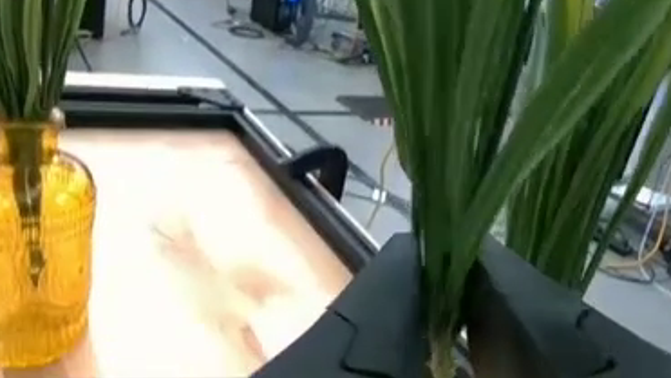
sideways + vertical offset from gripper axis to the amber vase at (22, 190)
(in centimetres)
left: 18.4 cm / down: 5.7 cm
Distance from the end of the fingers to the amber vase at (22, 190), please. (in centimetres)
about 25.1 cm
